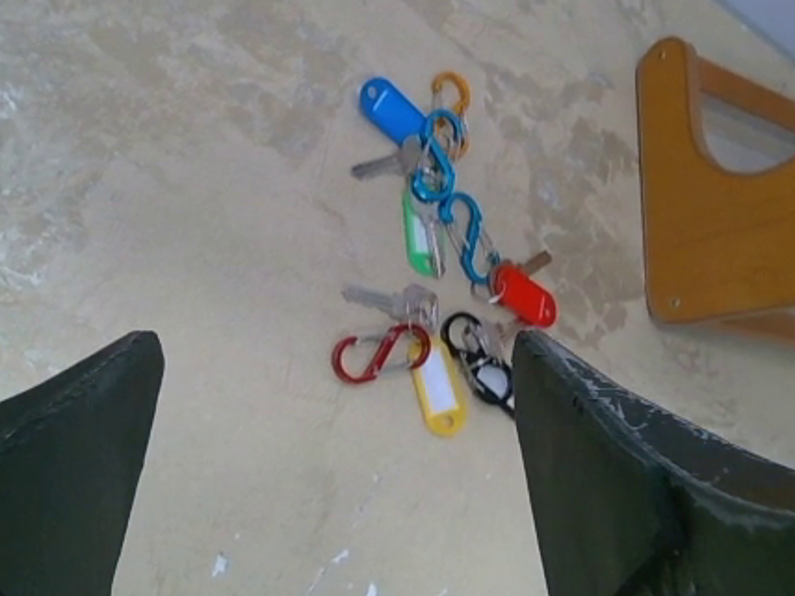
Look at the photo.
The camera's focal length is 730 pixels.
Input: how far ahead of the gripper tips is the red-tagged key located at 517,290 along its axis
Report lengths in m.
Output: 0.155 m.
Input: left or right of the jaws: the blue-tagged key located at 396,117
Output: Easy: right.
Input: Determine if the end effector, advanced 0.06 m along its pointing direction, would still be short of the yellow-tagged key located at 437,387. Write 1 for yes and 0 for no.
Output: 1
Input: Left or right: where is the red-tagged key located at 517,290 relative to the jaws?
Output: Right, that's it.
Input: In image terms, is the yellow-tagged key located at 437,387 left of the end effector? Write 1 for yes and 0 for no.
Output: 0
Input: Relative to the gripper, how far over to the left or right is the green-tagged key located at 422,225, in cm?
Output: 3.4 cm to the right.
